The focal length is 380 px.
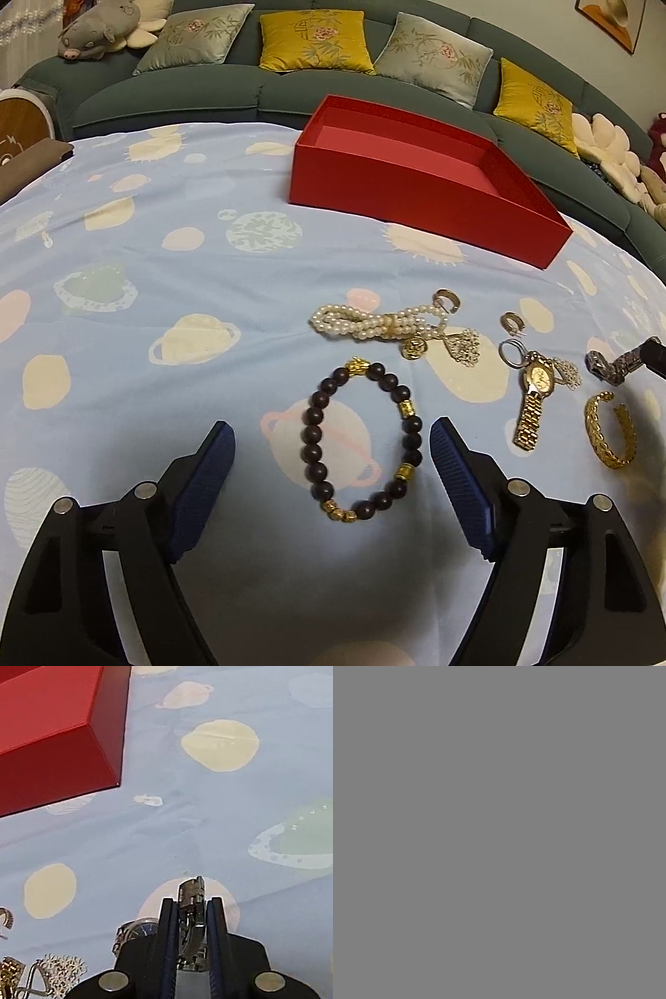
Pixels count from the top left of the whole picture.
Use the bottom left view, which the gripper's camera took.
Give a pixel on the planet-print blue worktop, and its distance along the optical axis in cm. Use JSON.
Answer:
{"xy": [313, 755], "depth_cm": 20.0}

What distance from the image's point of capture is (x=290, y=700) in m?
0.234

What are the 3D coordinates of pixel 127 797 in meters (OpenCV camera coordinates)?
(-0.023, -0.021, 0.224)

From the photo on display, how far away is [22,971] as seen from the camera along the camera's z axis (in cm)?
17.4

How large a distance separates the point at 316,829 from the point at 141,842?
9.1 centimetres

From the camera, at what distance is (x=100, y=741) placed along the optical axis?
206mm

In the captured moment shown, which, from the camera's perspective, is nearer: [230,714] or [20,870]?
[20,870]

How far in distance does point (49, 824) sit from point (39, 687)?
206 millimetres

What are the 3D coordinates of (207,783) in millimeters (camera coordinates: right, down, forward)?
(23, -28, 211)

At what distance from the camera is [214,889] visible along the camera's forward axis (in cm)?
17.1

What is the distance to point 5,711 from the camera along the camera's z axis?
355 mm

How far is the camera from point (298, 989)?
7.1 cm

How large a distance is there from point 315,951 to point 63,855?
14.4 cm

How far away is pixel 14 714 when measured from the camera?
0.343 metres

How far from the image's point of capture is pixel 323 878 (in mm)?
157

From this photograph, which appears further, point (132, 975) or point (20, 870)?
point (20, 870)

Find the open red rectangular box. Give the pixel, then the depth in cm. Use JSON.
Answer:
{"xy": [20, 732], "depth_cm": 31.6}

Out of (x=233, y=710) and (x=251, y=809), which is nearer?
(x=251, y=809)

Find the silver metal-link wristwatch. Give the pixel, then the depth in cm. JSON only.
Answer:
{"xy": [191, 927], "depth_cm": 12.2}

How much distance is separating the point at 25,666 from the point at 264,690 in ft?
0.962
